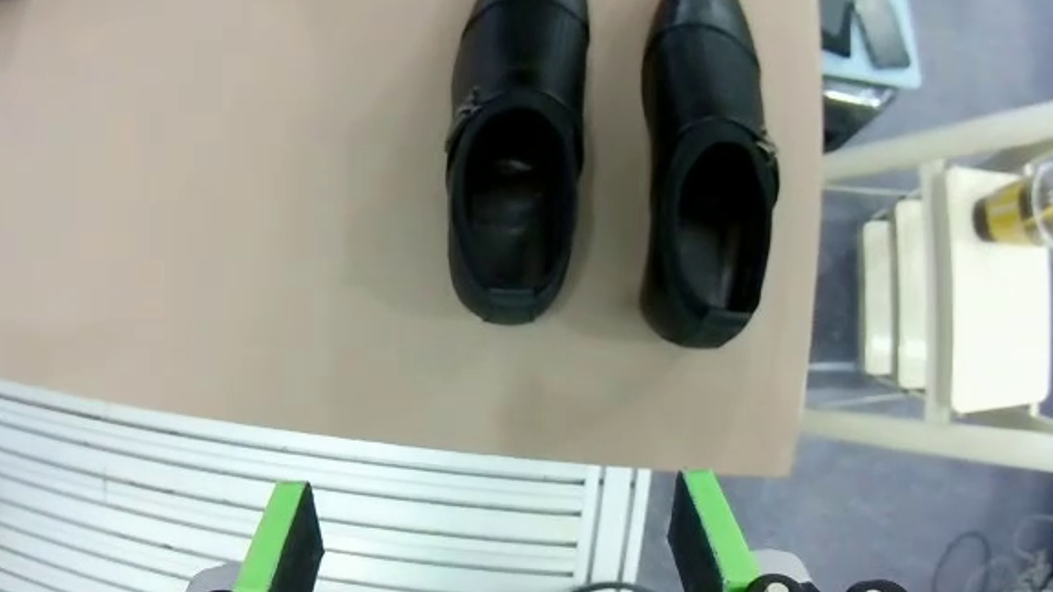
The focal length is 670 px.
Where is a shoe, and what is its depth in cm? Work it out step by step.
Position in the image: (519, 70)
Edges: (452, 124), (582, 130)
Size in pixels = √((582 − 452)² + (130 − 124)²) = 130 px
Actual size ≈ 7.4 cm
Depth = focal length × actual size / size in pixels = 670 × 7.4 / 130 = 38.1 cm
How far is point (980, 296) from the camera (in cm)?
65.9
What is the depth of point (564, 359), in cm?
44.8
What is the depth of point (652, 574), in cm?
130.4
